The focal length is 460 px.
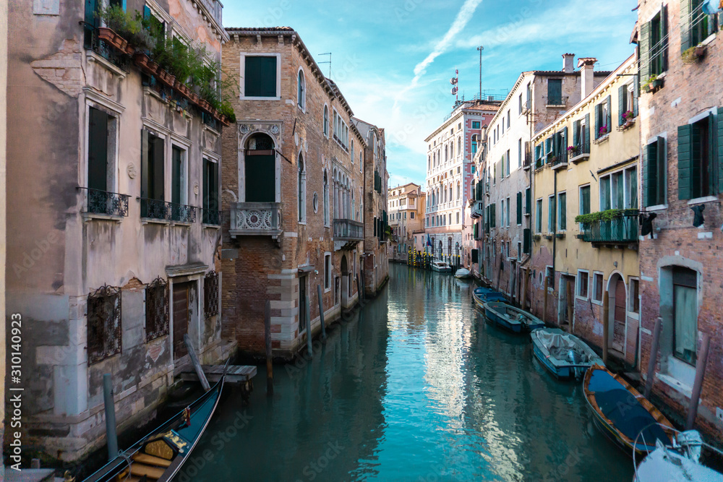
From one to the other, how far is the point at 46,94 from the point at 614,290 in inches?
498

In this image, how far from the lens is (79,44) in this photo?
5.94 meters

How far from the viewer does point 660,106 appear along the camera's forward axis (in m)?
8.72

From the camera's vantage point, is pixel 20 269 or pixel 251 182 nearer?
pixel 20 269

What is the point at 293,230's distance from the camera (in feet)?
39.3

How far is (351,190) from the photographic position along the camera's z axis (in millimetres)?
21875

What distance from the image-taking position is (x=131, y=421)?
704cm

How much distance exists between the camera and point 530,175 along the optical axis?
1895cm

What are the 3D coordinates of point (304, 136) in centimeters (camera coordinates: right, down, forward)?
(-163, -302, 1325)

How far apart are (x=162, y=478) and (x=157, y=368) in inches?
92.4

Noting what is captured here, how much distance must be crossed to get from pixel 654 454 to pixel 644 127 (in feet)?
21.0

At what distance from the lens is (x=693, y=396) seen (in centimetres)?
682

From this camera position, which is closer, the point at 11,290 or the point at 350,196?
the point at 11,290

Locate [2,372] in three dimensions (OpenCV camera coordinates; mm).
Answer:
(-3738, 1370, 4793)

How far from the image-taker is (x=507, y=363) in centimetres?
1342

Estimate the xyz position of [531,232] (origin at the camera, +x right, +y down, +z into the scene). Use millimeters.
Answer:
(7015, -359, 19047)

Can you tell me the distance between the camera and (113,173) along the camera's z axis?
21.7 feet

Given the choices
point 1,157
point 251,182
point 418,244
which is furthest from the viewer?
point 418,244

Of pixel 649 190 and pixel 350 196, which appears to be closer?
pixel 649 190

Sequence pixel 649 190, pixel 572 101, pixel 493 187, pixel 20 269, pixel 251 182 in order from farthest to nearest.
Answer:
pixel 493 187 > pixel 572 101 > pixel 251 182 > pixel 649 190 > pixel 20 269

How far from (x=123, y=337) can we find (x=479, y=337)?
1297 centimetres

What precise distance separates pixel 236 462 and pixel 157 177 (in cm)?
496

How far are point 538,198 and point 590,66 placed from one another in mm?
4970
